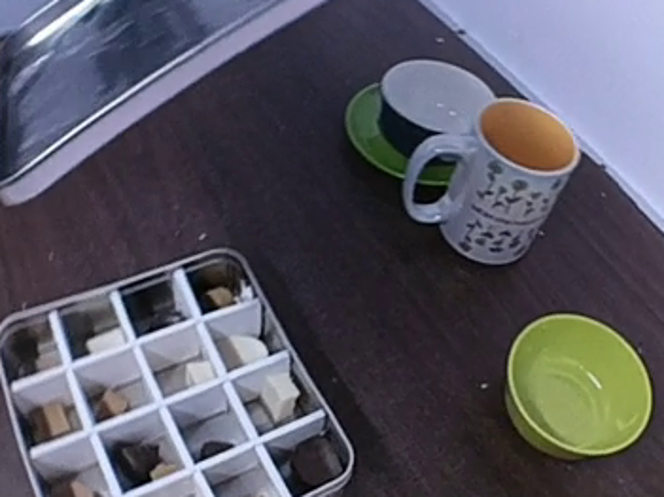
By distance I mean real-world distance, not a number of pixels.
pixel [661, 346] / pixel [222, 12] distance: 460 mm.
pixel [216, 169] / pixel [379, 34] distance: 300 mm.
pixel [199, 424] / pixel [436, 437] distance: 164 mm.
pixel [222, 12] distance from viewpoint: 267 mm.
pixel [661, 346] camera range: 512 mm.
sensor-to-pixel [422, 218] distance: 530 mm.
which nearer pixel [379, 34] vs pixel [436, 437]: Pixel [436, 437].
